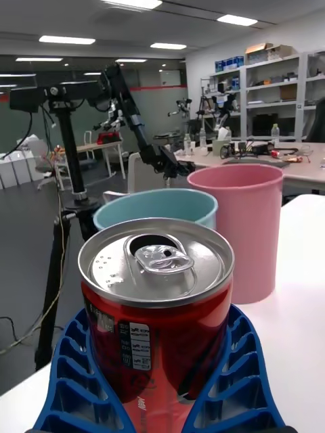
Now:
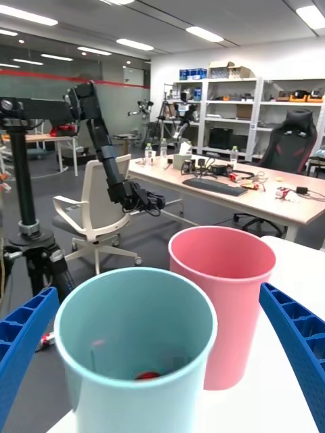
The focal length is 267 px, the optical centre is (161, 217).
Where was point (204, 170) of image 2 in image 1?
[244, 152]
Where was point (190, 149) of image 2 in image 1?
[229, 134]
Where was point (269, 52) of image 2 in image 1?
[311, 23]
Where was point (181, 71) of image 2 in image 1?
[216, 63]
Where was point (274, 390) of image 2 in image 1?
[298, 302]
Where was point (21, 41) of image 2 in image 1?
[66, 64]
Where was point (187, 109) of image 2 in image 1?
[225, 99]
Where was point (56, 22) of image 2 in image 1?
[94, 40]
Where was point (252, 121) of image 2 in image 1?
[298, 101]
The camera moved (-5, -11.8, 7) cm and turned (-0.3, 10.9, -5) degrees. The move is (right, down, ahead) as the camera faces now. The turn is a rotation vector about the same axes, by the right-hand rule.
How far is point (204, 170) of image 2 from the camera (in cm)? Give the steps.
Match in image 1: (244, 152)
Lens distortion: small
Without the rotation = (244, 152) rotated by (0.3, -10.9, 5) degrees = (196, 158)
Disparity in y = 158 − 170 = -12 px
Pixels from centre = 158 − 217 = -59 px
Depth = (focal length × move down − pixels from centre × move ahead) / disparity = (267 × (-11.8) − (-59) × 7) / (-12) = (-3150.6 − (-413)) / (-12) = -2737.6 / (-12) = 228.1 cm
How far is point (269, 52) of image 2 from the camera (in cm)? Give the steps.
Match in image 1: (311, 23)
Lens distortion: small
Without the rotation = (311, 23) rotated by (0.3, -10.9, 5) degrees = (265, 48)
Disparity in x = 265 − 269 = -4 px, too small to triangulate
Estimated depth ≈ 612.7 cm
